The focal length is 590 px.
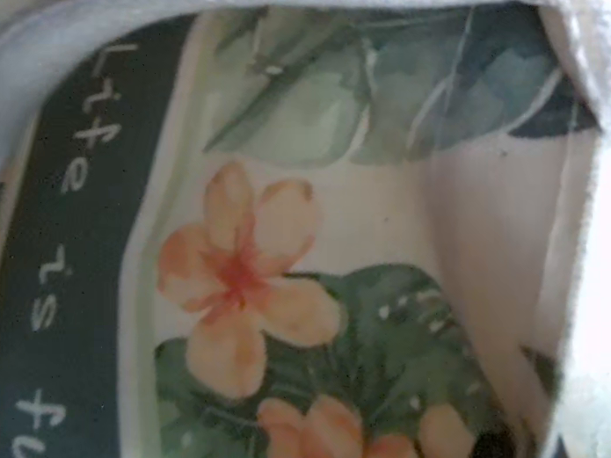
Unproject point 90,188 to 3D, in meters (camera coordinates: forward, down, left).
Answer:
(0.177, -0.011, 0.051)

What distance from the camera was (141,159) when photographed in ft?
0.553

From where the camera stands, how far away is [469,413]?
0.100 metres

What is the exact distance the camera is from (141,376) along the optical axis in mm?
155

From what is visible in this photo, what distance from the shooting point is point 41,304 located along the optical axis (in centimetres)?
17.9

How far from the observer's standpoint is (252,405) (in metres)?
0.131

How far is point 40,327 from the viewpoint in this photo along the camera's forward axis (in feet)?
0.580

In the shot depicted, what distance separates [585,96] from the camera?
0.282 ft

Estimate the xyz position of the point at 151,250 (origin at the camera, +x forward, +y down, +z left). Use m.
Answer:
(0.162, 0.004, 0.033)

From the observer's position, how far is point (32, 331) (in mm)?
178

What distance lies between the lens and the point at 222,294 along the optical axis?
0.142 meters

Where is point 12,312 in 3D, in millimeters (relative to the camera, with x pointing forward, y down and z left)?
(185, 17, 68)
